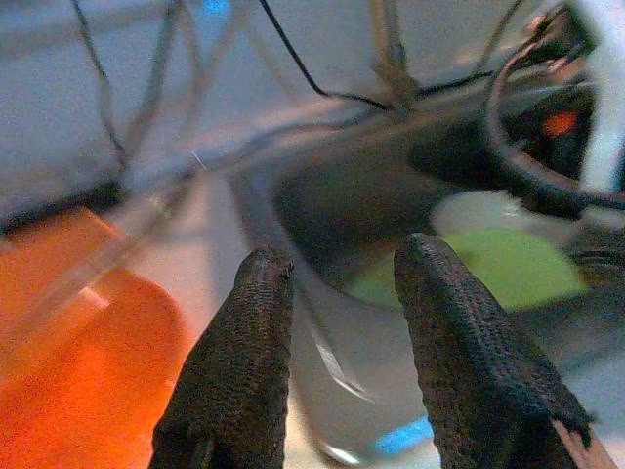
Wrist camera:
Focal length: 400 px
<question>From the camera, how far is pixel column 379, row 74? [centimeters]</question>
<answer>48.5 cm</answer>
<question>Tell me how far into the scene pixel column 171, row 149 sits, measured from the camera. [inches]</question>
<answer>20.0 in</answer>
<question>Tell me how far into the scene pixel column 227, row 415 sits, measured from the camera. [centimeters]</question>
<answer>5.5 cm</answer>
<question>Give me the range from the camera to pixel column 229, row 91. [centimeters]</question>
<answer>50.0 cm</answer>
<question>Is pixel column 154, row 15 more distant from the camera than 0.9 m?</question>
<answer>no</answer>
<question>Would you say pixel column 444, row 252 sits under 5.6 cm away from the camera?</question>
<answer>no</answer>
